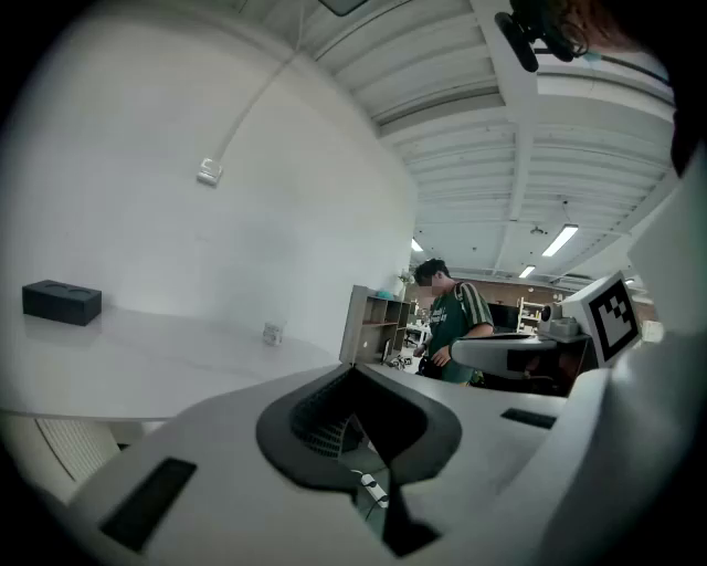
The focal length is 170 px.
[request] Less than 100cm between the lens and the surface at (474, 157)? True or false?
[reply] false
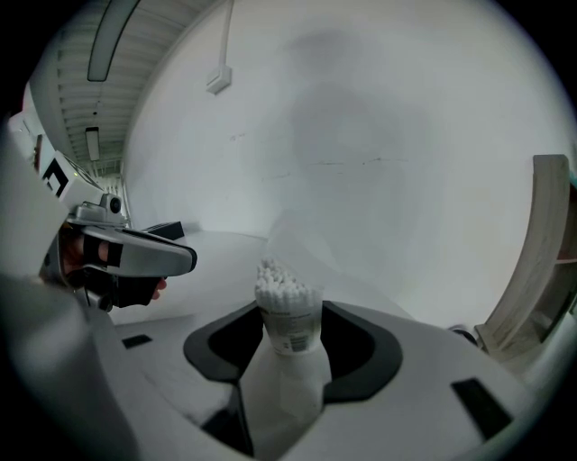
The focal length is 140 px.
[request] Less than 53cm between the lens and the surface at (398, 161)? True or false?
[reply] true
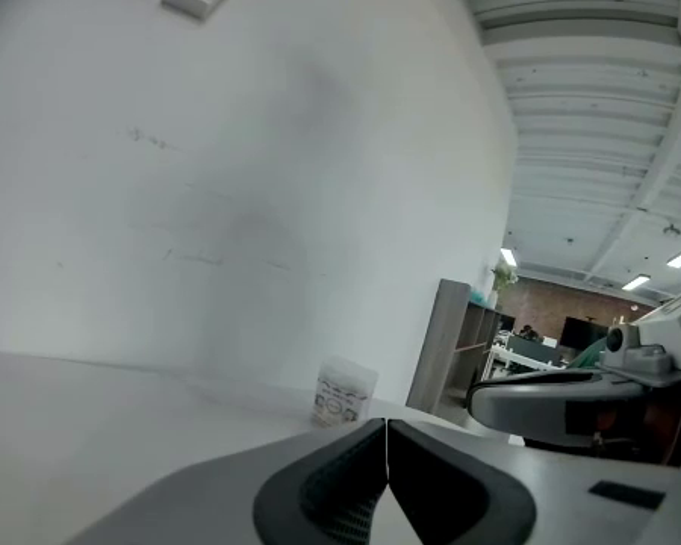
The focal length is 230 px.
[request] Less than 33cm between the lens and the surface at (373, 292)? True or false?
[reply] false
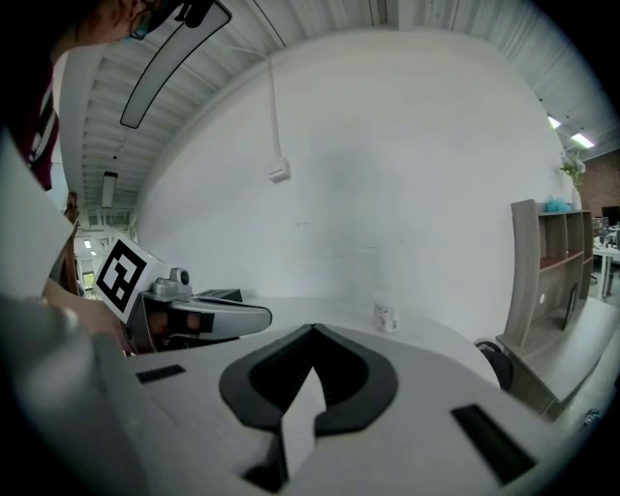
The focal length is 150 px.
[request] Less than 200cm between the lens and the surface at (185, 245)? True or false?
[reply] true
